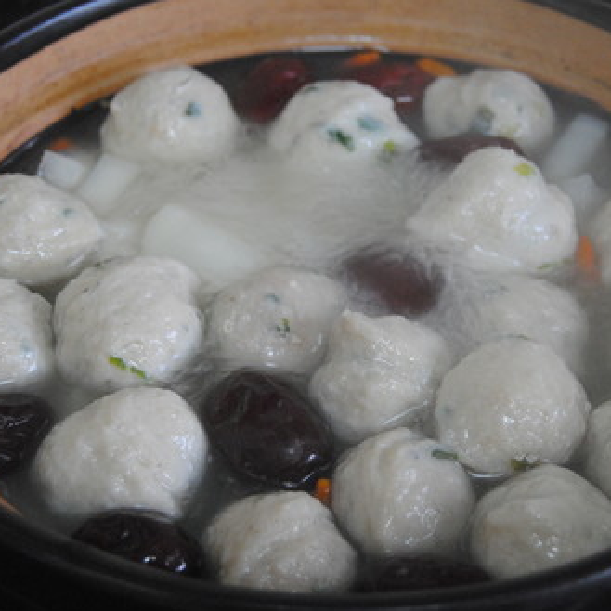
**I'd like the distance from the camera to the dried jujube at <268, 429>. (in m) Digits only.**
0.432

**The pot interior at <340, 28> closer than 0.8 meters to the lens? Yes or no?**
yes

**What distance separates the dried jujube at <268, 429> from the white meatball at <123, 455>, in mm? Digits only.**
34

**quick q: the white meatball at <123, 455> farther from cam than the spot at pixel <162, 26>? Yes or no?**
no

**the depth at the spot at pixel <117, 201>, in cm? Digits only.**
50.7

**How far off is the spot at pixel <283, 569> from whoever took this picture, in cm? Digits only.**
40.9

